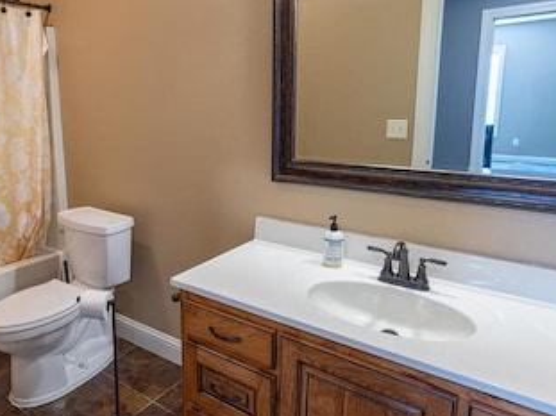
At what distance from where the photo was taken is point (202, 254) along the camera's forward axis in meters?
2.12

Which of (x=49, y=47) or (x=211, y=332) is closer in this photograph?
(x=211, y=332)

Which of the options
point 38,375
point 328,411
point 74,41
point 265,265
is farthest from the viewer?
point 74,41

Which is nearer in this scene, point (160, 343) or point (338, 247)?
point (338, 247)

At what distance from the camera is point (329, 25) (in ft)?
5.34

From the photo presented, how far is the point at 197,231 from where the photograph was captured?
2.12 meters

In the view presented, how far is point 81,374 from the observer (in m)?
2.15

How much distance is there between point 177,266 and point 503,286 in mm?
1374

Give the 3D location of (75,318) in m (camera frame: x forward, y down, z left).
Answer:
(1.99, 0.51, 0.95)

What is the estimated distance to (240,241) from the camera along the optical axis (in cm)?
200

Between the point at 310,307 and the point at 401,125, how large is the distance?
2.27 feet

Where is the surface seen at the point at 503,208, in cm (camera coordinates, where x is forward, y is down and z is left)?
(147, -1, -65)

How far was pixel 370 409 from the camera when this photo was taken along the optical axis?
1.21 metres

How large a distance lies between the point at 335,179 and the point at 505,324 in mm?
682

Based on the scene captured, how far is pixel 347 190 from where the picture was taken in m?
1.72

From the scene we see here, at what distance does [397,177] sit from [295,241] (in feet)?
1.53

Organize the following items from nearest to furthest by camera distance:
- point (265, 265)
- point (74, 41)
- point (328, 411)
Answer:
point (328, 411) → point (265, 265) → point (74, 41)

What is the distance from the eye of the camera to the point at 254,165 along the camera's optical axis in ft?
6.21

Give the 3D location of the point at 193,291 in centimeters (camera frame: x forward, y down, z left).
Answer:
(144, 27, 28)

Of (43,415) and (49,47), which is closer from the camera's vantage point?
(43,415)

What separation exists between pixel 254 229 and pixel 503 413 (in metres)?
1.10

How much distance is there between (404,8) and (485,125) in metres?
0.46

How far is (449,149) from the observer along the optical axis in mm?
1509
